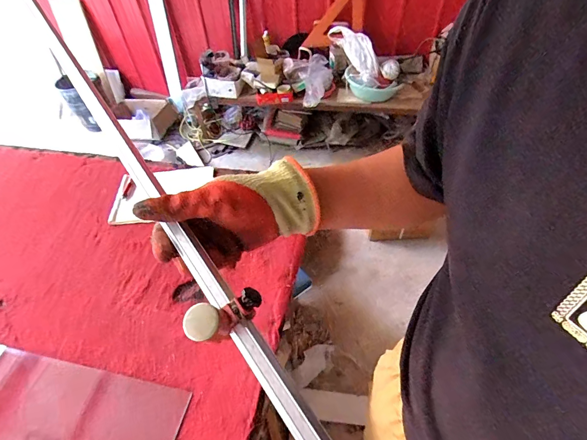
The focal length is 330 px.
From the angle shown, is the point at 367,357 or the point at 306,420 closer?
the point at 306,420

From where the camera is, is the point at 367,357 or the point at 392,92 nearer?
the point at 367,357

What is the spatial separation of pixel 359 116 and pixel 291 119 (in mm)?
483

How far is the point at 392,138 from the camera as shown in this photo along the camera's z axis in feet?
7.955

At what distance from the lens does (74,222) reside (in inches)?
34.11

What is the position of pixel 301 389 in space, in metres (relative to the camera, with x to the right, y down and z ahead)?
(0.032, 0.655, 1.277)

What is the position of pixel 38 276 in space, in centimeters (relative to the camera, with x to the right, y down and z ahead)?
(-58.8, 13.0, 76.3)

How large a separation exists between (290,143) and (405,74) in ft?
2.877

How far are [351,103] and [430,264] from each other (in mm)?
1154

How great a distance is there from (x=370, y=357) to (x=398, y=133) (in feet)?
5.326

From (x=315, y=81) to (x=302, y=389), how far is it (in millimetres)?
1755

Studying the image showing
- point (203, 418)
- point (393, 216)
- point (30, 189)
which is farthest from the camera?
point (30, 189)

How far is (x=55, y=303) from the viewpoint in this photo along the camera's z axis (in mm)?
708

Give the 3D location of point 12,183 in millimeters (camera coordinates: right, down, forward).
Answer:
(-905, -119, 1065)

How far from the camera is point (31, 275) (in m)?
0.762

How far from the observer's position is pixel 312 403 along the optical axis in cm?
125.7

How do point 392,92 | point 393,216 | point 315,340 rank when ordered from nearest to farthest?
point 393,216 < point 315,340 < point 392,92

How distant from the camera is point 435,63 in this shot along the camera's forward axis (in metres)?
2.104

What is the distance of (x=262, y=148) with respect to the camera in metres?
2.535

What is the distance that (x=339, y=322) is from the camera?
4.873 feet

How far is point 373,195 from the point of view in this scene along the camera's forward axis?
1.384 ft

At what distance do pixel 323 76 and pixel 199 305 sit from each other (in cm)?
215.2

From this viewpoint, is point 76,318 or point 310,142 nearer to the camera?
point 76,318
